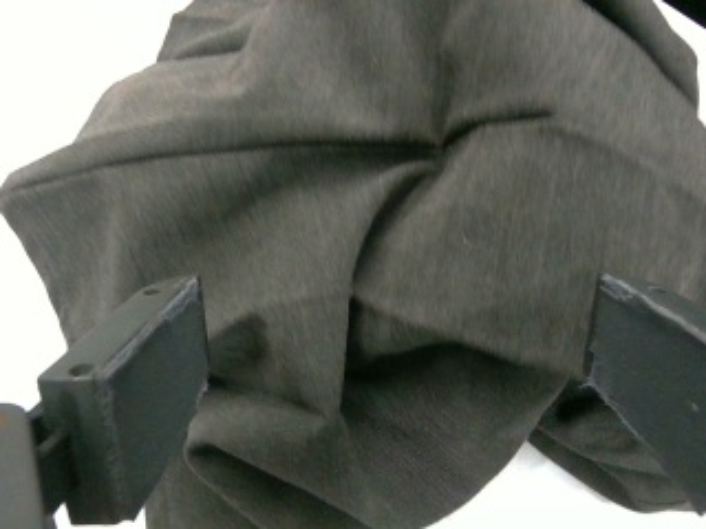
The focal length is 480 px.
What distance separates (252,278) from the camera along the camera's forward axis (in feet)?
0.463

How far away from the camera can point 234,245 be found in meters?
0.151

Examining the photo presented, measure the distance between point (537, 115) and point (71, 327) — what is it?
17.0cm

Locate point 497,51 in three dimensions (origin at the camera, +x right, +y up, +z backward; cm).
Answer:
(3.8, 5.5, -12.3)

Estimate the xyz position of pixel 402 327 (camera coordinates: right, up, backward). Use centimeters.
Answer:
(1.3, -1.7, -12.9)

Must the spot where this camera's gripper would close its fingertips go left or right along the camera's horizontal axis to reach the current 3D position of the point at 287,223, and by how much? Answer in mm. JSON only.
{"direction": "left", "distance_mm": 32}

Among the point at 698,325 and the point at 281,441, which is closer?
the point at 698,325

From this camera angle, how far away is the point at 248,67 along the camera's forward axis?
0.511ft

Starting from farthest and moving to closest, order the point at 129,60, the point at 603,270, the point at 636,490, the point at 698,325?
the point at 129,60 > the point at 636,490 > the point at 603,270 > the point at 698,325

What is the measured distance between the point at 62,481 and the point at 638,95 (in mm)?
139

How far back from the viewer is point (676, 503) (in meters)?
0.191

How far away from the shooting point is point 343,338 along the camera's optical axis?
12.9 centimetres

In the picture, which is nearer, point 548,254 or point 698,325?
point 698,325

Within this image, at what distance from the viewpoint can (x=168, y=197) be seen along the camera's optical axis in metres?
0.151

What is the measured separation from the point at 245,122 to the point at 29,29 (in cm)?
27.9

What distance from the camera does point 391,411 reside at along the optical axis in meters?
0.145

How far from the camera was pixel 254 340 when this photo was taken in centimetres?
13.5

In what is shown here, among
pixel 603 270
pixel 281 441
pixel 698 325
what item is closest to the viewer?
pixel 698 325

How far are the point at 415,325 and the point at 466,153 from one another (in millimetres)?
49

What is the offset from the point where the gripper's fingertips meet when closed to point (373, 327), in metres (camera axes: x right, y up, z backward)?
(-0.006, -0.011, -0.021)

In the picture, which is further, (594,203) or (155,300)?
(594,203)

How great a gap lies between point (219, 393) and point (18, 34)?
12.53 inches

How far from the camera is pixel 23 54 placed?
12.07 inches

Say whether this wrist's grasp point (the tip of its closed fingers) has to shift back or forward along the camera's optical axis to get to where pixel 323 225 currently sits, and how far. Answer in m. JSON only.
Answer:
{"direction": "forward", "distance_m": 0.030}

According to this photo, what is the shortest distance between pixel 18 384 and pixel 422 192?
0.181 m

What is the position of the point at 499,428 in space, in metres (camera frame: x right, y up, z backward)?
(0.045, -0.050, -0.145)

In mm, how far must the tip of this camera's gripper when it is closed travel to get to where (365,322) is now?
26
